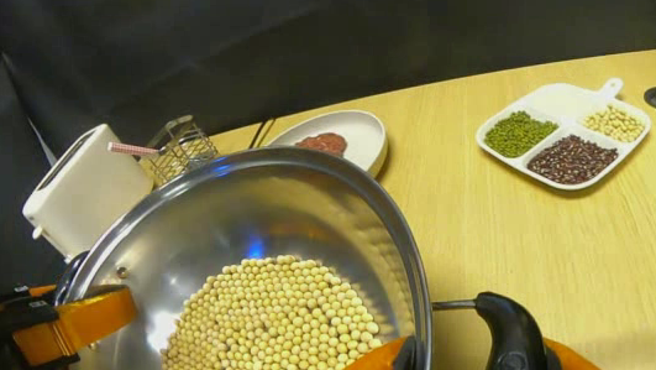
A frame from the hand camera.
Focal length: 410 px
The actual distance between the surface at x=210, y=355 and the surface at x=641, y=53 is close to 666 millimeters.
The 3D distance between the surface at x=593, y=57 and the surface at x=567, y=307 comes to 471 millimeters.
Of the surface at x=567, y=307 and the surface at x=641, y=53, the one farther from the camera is the surface at x=641, y=53.
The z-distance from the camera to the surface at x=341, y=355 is 193 millimeters.
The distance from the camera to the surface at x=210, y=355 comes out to 231 millimeters.
